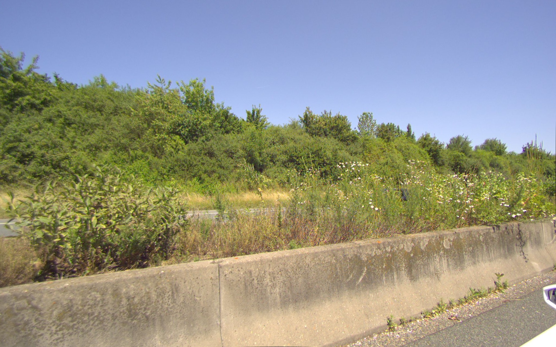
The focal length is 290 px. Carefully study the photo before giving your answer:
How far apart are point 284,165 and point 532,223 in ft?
83.2

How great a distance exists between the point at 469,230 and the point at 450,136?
5972 centimetres

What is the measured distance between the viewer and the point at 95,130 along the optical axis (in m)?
23.1

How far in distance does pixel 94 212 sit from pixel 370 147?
3710cm

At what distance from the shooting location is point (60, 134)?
2091cm

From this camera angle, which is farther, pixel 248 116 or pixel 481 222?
pixel 248 116

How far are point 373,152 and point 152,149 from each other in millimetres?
26033

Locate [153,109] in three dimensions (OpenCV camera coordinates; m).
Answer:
(-11.26, -5.66, 25.26)

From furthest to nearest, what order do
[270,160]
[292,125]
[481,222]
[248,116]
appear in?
[248,116] → [292,125] → [270,160] → [481,222]

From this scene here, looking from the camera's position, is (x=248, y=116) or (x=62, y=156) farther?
(x=248, y=116)

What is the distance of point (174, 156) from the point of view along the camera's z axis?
78.7 ft

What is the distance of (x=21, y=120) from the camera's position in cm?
1940

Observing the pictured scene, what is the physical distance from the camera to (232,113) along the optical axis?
3884cm

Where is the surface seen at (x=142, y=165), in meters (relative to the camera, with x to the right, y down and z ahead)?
(-10.87, -0.79, 22.60)

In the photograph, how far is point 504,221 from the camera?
463 centimetres

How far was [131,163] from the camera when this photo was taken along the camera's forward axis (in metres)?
21.4

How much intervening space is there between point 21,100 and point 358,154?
3277 centimetres

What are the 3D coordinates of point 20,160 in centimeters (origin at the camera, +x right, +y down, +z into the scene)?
(-1732, -100, 1898)

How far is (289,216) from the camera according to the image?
406 centimetres

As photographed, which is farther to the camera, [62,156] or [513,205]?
[62,156]

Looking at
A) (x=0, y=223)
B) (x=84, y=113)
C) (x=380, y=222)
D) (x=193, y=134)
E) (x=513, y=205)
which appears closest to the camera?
(x=380, y=222)

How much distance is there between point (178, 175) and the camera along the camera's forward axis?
23.3 metres

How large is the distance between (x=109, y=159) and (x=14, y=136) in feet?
19.3
